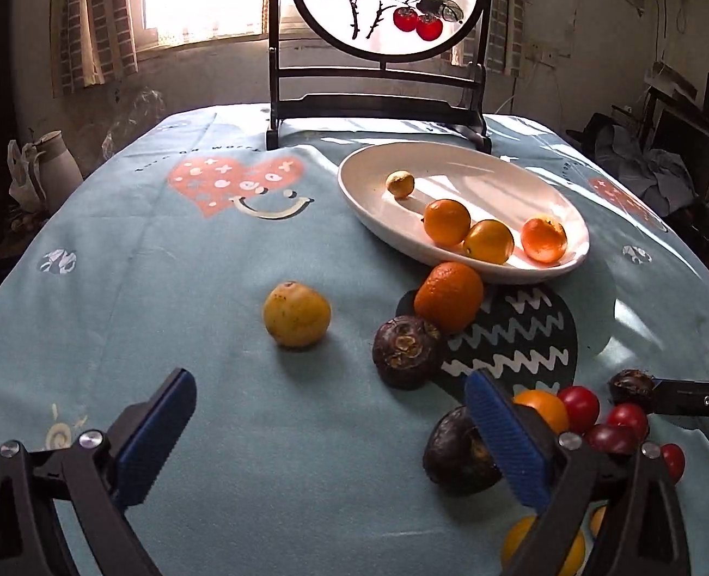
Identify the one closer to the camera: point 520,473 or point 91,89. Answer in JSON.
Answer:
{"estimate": "point 520,473"}
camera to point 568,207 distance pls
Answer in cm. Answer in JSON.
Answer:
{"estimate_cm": 30.9}
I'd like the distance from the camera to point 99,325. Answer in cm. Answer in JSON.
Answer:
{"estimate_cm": 18.3}
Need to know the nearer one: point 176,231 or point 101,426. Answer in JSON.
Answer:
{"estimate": "point 101,426"}
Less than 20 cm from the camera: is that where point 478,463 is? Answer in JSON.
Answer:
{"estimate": true}
